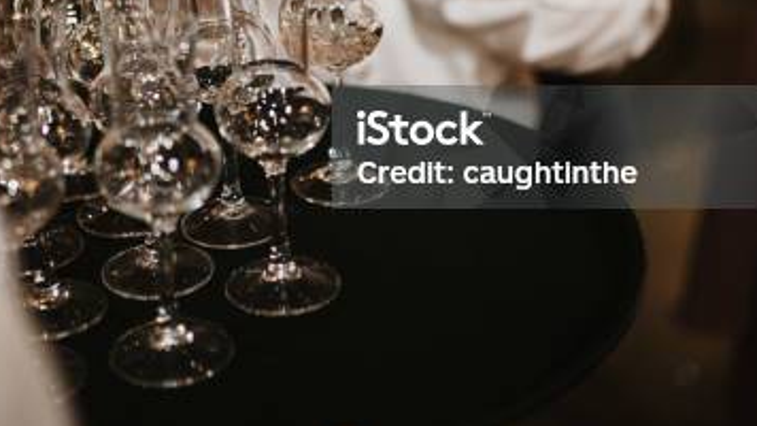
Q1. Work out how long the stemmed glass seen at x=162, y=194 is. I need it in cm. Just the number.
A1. 16.9

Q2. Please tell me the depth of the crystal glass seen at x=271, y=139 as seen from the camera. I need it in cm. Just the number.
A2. 99.4

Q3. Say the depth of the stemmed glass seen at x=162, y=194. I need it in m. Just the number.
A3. 0.915

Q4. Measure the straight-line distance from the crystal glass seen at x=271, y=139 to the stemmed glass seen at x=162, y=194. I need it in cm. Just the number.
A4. 9.7

